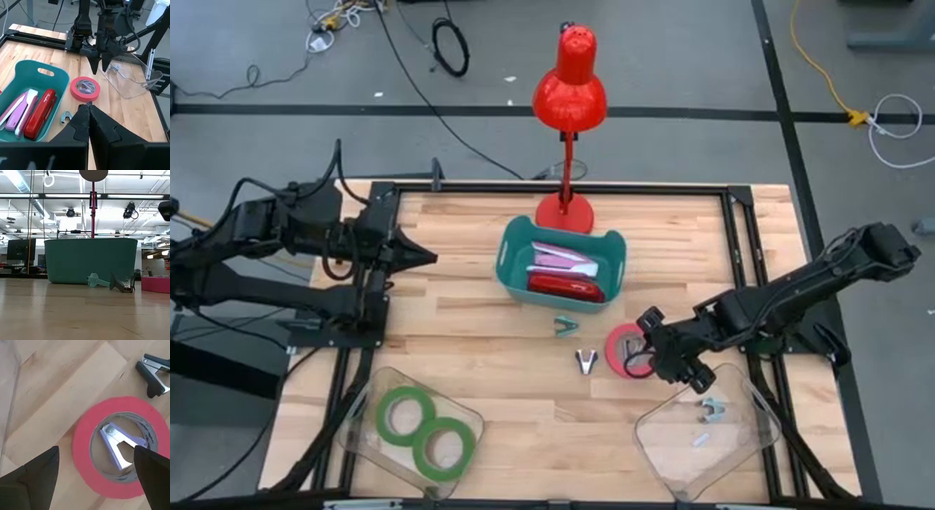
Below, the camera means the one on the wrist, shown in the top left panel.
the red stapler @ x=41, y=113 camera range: 0.44 m
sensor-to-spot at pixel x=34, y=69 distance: 0.52 m
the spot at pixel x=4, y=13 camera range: 2.77 m
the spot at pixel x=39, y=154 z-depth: 0.03 m
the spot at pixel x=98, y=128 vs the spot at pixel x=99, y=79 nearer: The spot at pixel x=98, y=128
